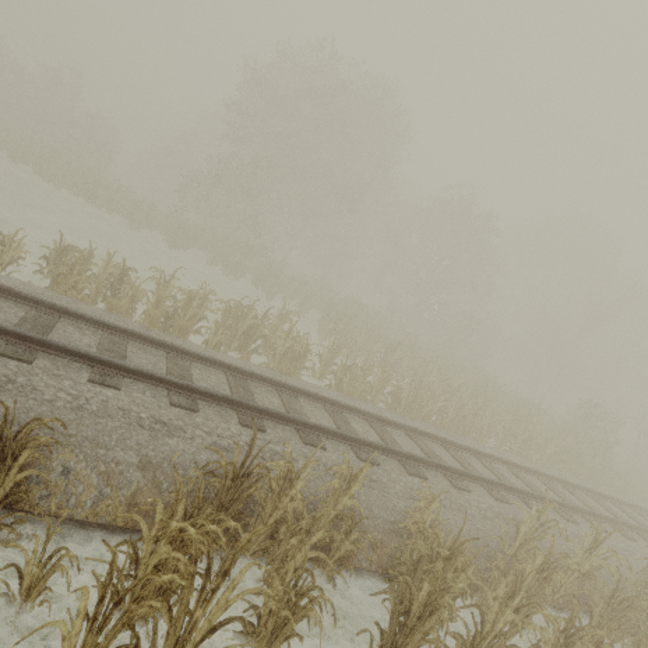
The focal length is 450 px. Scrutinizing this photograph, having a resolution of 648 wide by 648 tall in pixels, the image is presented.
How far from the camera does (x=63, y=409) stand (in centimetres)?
572

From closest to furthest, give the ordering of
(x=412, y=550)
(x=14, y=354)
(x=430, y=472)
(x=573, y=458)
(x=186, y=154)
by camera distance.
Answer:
(x=14, y=354)
(x=412, y=550)
(x=430, y=472)
(x=573, y=458)
(x=186, y=154)

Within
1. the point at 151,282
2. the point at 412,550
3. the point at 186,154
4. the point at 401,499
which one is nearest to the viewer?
the point at 412,550

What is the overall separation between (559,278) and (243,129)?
113 ft

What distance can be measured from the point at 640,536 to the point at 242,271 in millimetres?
20758

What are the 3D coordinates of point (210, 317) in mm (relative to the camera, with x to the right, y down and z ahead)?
(-4249, -277, 16367)

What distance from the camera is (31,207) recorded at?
739 inches

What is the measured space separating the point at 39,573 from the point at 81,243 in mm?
16107

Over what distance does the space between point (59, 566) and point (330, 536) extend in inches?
147

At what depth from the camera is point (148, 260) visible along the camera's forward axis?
65.3 ft

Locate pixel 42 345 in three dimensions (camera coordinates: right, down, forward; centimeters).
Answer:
(-414, 30, 637)

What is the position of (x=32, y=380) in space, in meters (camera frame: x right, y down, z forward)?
(-3.86, 0.73, 5.76)

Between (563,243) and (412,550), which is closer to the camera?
(412,550)

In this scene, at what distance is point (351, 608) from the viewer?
251 inches

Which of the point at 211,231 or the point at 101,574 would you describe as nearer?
the point at 101,574

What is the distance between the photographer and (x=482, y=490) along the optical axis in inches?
405

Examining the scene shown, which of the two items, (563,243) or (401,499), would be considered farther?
(563,243)

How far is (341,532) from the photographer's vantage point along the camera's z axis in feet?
20.3

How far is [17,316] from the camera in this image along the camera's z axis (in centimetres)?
703

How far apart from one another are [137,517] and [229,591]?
42.9 inches

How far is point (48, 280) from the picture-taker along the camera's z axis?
11247mm
